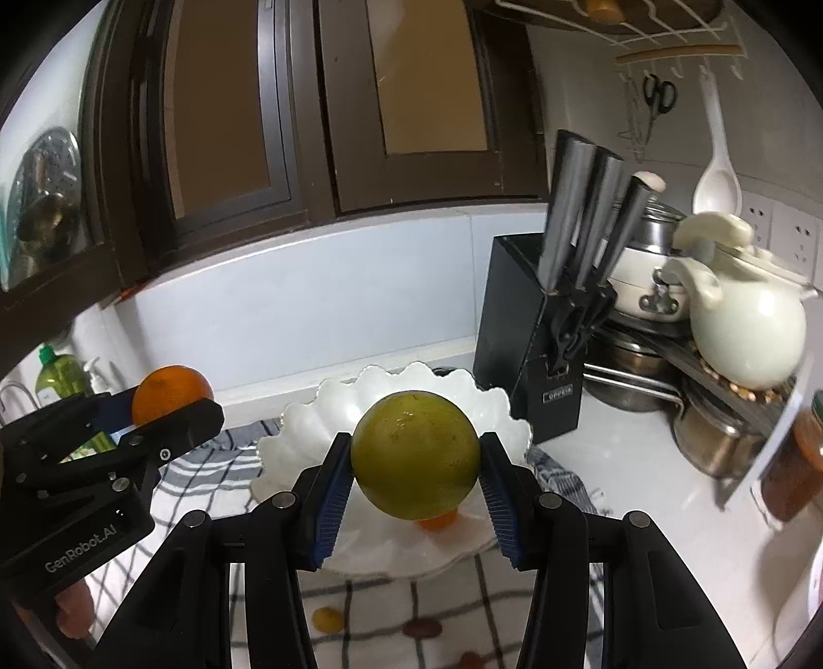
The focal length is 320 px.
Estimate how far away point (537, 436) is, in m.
0.35
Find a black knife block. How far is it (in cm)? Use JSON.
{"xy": [535, 340], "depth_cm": 29.0}
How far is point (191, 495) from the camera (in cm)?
31.9
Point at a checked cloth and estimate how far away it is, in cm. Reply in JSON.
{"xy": [391, 608], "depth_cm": 21.0}
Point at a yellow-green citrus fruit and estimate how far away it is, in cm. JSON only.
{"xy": [415, 454], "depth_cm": 9.6}
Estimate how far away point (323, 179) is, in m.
0.39
